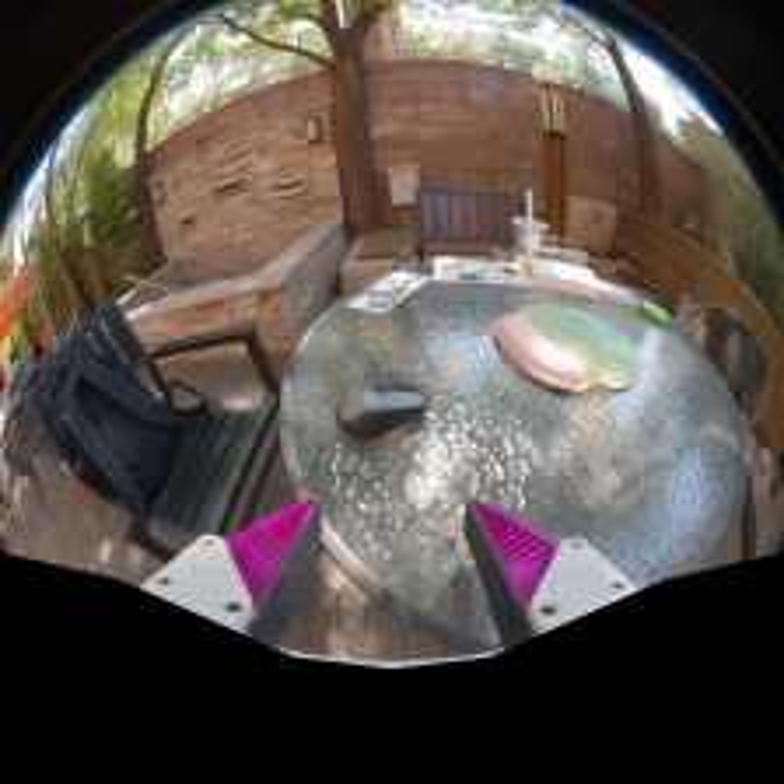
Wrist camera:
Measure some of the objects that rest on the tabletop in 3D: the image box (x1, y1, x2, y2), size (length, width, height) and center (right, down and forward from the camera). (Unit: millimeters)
1. black computer mouse: [336, 378, 427, 441]; [85, 45, 35]; [-11, 18, 310] mm

